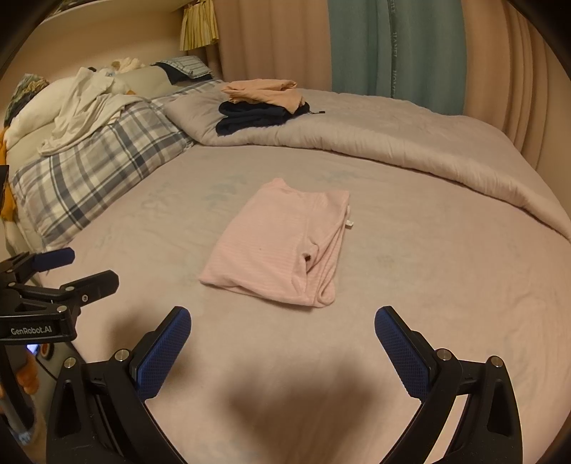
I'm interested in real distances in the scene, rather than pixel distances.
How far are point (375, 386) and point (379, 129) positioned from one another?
61.8cm

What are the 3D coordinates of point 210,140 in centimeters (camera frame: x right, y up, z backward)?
(-26.2, 36.4, -67.4)

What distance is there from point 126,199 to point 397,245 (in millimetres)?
672

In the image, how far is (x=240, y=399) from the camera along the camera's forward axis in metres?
0.177

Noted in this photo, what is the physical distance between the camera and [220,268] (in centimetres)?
28.3

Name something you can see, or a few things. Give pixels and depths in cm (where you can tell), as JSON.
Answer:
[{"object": "pale pink bed sheet", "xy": [410, 286], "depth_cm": 25.4}, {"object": "plaid pillow", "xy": [96, 175]}, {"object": "pink striped garment", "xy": [282, 250], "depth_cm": 29.1}]

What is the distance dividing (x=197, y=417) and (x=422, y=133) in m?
0.860

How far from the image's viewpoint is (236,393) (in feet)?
0.596

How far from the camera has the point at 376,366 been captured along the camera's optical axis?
0.625 ft

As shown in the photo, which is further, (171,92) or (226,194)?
(171,92)

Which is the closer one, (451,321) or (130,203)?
(451,321)

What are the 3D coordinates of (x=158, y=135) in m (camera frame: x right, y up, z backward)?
(-0.435, 0.374, -0.596)

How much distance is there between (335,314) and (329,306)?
0.039 ft

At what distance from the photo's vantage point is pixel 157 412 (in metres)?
0.154

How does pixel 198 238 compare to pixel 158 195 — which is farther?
pixel 158 195

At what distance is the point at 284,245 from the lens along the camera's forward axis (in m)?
0.297

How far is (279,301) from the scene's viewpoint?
0.251 m

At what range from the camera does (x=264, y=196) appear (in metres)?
0.378
